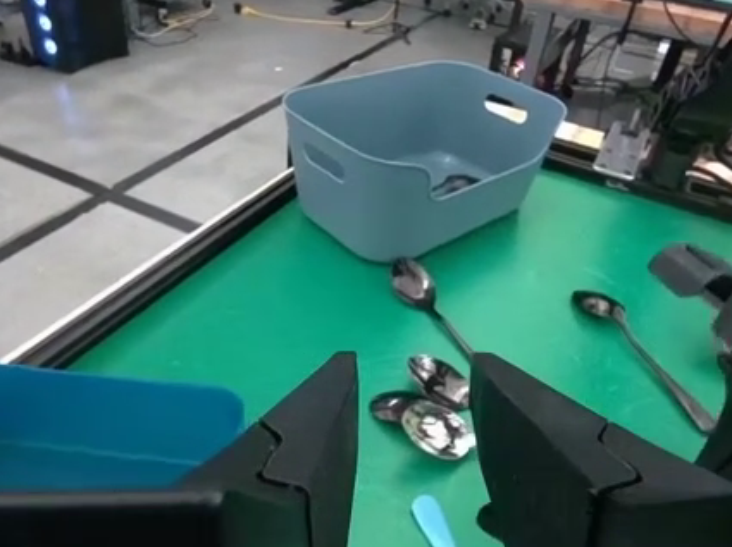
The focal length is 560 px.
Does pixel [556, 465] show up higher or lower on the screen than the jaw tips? lower
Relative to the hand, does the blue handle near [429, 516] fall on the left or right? right
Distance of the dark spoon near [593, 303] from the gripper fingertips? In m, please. approximately 0.44 m
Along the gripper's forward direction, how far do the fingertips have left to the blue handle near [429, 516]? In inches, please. approximately 7 in
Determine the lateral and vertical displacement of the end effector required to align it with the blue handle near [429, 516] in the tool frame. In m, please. right 0.03 m, then down 0.19 m
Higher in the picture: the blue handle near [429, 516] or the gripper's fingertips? the gripper's fingertips
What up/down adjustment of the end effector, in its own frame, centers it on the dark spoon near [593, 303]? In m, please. down 0.14 m
